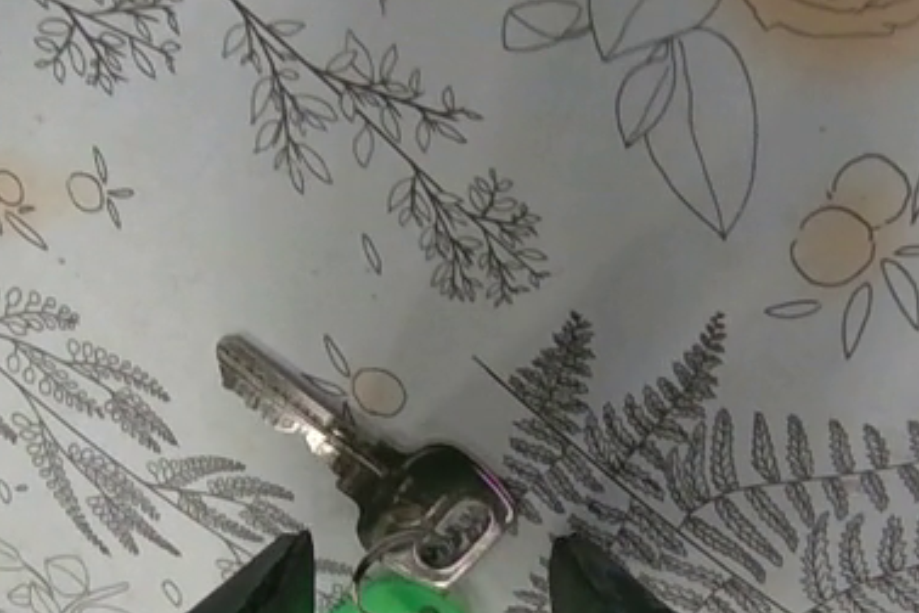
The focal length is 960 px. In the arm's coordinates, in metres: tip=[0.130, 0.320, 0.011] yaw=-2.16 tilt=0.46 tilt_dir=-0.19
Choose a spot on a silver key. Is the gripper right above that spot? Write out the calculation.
Silver key: at (433, 497)
Going straight down, the gripper lands at: (440, 541)
Gap right in the picture ≈ -0.001 m
Gap up in the picture ≈ 0.008 m
Picture right, in the arm's axes = (cos(yaw), sin(yaw)) = (cos(-2.16), sin(-2.16)) = (-0.556, -0.831)
Picture up, in the arm's axes = (-sin(yaw), cos(yaw)) = (0.831, -0.556)
Move = gap right × picture right + gap up × picture up = -0.001 × (-0.556, -0.831) + 0.008 × (0.831, -0.556) = (0.007, -0.004) m
Goal = tip + move = (0.130, 0.320) + (0.007, -0.004) = (0.137, 0.316) m
Length of the move = √(0.007² + (-0.004)²) = 0.008 m
Lined up (within 0.02 m)? 0.008 < 0.02, so yes
